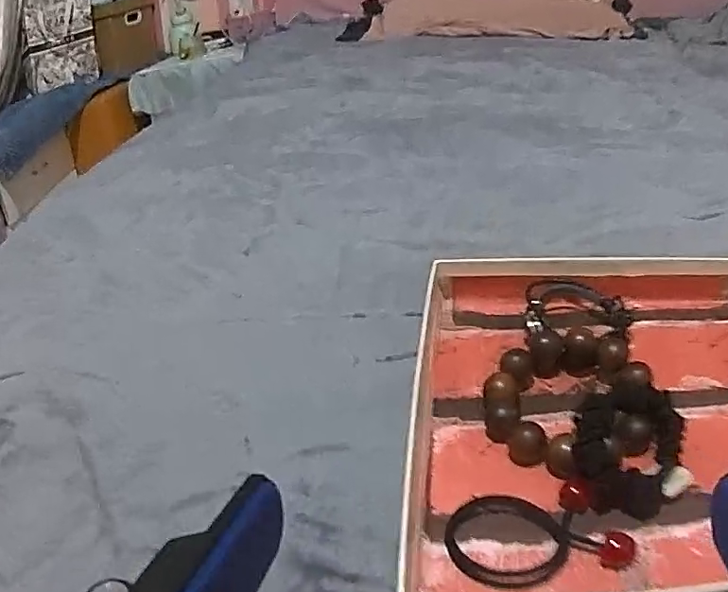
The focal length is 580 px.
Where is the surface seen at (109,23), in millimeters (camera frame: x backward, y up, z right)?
(-1740, 926, -934)

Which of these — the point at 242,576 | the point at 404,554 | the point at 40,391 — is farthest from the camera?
the point at 40,391

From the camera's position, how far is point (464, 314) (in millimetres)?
383

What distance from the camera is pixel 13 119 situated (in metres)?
1.442

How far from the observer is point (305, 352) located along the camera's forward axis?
372 mm

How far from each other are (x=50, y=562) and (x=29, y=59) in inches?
74.89

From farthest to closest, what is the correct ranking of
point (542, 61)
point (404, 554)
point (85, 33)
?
point (85, 33), point (542, 61), point (404, 554)

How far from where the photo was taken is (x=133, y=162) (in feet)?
2.560

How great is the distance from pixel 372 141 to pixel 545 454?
1.698ft

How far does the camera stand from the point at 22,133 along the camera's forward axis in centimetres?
142.7

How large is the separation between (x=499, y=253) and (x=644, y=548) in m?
0.275

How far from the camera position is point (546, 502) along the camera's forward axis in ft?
0.819

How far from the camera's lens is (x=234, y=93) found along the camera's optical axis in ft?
3.280

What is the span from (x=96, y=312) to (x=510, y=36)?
118.5 centimetres

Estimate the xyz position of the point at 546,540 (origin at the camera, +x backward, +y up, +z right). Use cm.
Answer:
(-23.3, -10.9, 7.7)

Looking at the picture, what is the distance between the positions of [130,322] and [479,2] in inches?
56.52

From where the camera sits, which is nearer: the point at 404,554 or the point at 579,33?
the point at 404,554

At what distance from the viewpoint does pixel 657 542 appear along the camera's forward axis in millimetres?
218

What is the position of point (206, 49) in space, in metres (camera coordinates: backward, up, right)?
(-1.826, 0.826, -0.571)

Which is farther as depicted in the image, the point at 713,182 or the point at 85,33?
the point at 85,33

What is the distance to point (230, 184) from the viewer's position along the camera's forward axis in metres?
0.633

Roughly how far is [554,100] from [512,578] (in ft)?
2.396
